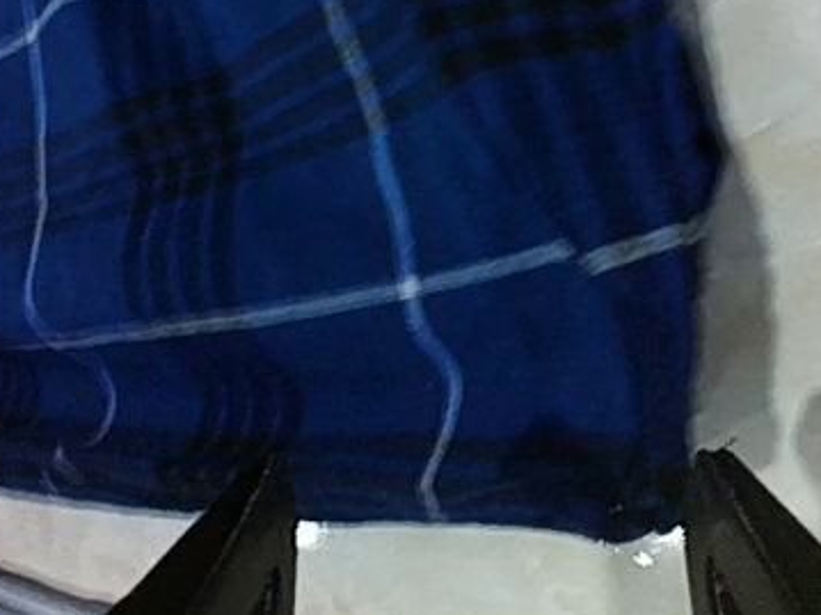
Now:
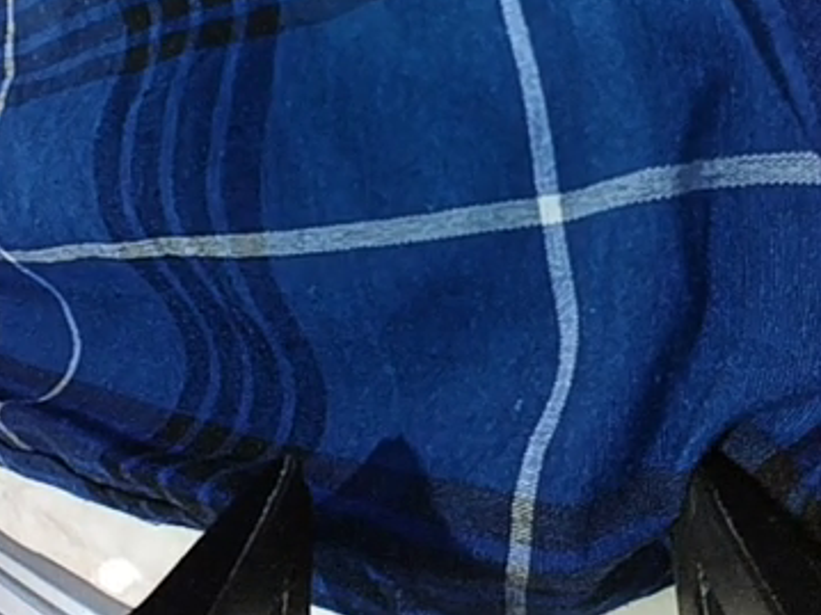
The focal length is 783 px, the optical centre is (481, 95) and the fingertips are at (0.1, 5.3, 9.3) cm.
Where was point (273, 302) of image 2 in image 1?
[254, 355]
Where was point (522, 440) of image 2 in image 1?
[434, 416]
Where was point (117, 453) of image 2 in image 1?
[161, 467]
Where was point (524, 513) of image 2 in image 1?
[442, 451]
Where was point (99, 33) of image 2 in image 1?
[117, 183]
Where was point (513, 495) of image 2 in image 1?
[436, 442]
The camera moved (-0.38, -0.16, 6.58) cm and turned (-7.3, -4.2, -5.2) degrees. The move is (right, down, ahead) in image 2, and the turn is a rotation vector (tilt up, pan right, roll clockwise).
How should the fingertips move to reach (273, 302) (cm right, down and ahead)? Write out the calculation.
Same point in image 1: (254, 355)
Lens distortion: too large to triangulate
Depth ≈ 13.3 cm
Right of the camera ≈ -3.7 cm
Down from the camera ≈ 3.7 cm
From the fingertips = (right, down, depth) − fingertips = (-3.7, 3.7, 13.3) − (0.1, 5.3, 9.3) = (-3.8, -1.6, 4.0) cm
Is that point where the fingertips would close? no
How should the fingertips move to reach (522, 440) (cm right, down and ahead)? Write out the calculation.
Same point in image 1: (434, 416)
Lens distortion: noticeable, but triangulation still works here
With the camera's turn undone = (434, 416) rotated by (7.3, 4.2, 5.2) degrees = (469, 301)
Parallax in y = 301 − 440 = -139 px
Pixels from centre = 301 − 95 = 206 px
Depth = (focal length × move down − pixels from centre × move ahead) ÷ parallax = (783 × (-0.16) − 206 × 6.58) ÷ (-139) = (-125.28 − 1355.48) ÷ (-139) = -1480.76 ÷ (-139) = 10.7 cm
Right of the camera ≈ 0.6 cm
Down from the camera ≈ 5.0 cm
From the fingertips = (right, down, depth) − fingertips = (0.6, 5.0, 10.7) − (0.1, 5.3, 9.3) = (0.5, -0.3, 1.4) cm
Is that point where the fingertips would close? maybe
